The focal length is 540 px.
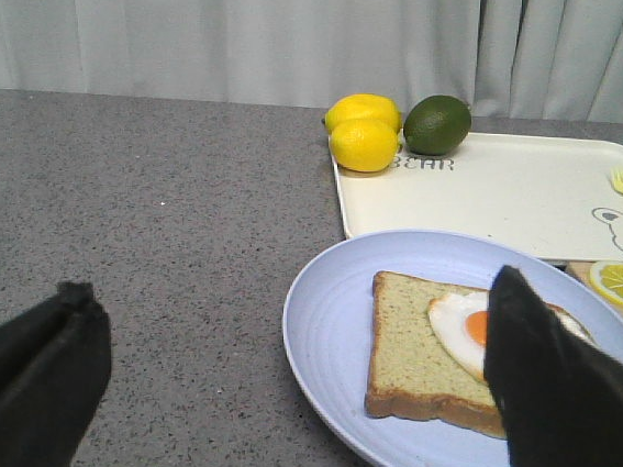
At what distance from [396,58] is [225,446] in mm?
568

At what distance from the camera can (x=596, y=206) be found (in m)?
0.553

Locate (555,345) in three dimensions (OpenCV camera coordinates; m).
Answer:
(0.036, 0.017, 0.082)

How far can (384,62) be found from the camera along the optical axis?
0.714m

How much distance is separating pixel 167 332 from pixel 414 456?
0.171m

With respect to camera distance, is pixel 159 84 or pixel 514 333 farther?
pixel 159 84

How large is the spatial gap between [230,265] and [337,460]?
18.1 centimetres

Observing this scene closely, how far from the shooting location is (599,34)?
70.5 cm

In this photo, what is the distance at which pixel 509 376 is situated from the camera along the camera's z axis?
9.4cm

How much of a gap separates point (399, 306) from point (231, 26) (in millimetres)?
472

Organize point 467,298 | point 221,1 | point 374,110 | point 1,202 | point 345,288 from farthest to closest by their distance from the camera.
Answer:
point 221,1 > point 374,110 > point 1,202 > point 345,288 > point 467,298

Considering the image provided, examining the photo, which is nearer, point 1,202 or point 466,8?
point 1,202

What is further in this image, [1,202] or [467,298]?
[1,202]

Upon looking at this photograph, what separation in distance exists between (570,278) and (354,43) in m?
0.432

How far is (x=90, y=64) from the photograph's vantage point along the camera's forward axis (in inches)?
26.92

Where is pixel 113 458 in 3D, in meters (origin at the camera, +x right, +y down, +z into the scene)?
(-0.100, 0.114, 0.281)

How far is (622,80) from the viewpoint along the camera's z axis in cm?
75.0

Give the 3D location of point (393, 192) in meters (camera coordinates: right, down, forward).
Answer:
(0.084, -0.041, 0.546)

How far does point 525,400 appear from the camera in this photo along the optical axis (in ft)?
0.291

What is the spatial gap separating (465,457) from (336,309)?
125 mm

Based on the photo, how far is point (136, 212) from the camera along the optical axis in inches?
18.80

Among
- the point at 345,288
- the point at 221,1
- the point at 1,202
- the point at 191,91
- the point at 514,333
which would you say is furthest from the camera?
the point at 191,91

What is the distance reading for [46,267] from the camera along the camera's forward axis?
40.4 cm
